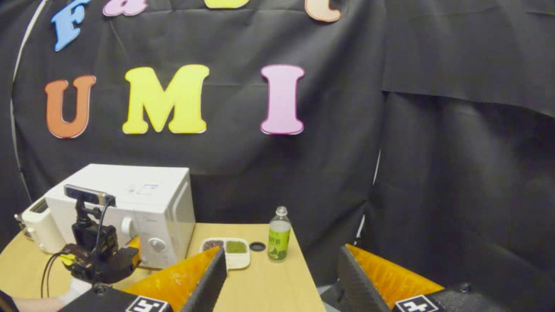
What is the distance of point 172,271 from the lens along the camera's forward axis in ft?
0.332

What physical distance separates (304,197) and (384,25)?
93.0cm

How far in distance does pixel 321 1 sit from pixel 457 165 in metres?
0.851

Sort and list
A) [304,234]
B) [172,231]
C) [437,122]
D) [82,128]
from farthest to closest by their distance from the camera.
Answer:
[304,234], [82,128], [437,122], [172,231]

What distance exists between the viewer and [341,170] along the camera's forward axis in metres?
0.935

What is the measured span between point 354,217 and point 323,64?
80.4 centimetres

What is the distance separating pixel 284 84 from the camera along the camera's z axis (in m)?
0.810

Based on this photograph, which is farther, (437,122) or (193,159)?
(193,159)

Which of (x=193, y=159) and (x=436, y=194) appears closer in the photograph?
(x=436, y=194)

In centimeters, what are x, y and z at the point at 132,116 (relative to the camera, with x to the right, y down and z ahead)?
(-56.2, -17.8, 74.3)

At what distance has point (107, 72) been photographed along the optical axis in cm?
63.0

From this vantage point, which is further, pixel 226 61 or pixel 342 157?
pixel 342 157

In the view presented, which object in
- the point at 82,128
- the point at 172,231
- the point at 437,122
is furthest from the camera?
the point at 82,128

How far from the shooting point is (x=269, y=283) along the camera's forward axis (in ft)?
1.777

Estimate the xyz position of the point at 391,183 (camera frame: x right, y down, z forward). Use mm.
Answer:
(469, 125, 841)

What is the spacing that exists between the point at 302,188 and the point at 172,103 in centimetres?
65.5

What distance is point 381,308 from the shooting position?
0.067m

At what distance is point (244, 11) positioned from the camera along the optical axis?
2.308 feet

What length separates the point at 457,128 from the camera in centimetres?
52.1

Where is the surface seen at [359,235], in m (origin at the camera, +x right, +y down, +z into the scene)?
(0.431, 0.467, 1.062)

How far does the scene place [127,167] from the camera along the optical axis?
0.697 metres

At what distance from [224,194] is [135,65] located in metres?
0.704

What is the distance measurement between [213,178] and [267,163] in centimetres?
22.9
